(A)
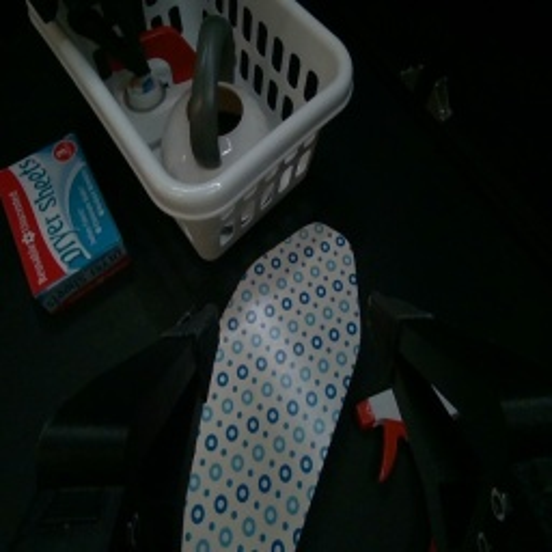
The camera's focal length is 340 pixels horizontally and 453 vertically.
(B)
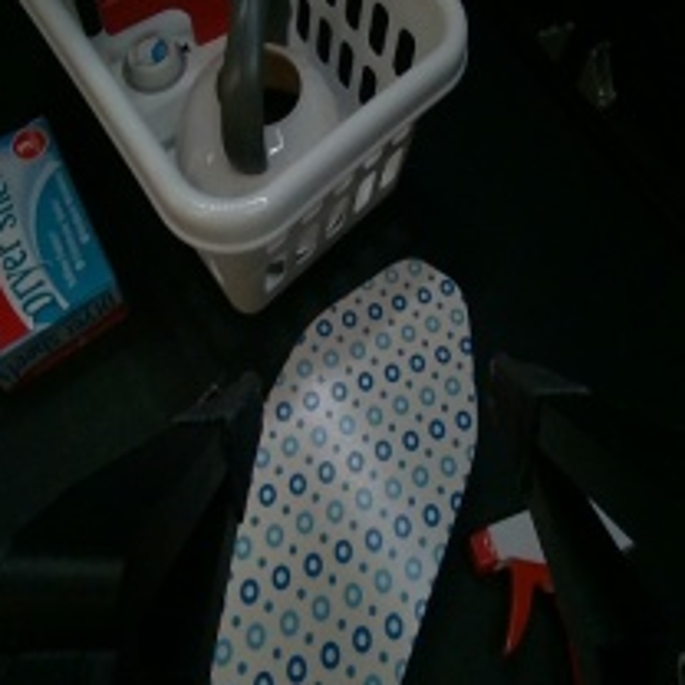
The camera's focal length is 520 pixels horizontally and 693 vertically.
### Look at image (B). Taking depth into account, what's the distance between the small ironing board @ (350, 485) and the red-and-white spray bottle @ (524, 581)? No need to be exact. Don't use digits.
nine centimetres

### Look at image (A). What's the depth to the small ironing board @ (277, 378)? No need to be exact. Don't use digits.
twenty-six centimetres

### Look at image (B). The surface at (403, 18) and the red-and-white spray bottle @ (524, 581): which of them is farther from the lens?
the surface at (403, 18)

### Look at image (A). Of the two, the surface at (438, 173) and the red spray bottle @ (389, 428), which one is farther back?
the surface at (438, 173)

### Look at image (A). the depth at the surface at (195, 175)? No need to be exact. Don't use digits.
twenty-eight centimetres

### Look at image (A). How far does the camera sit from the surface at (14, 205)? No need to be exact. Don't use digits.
twenty-nine centimetres

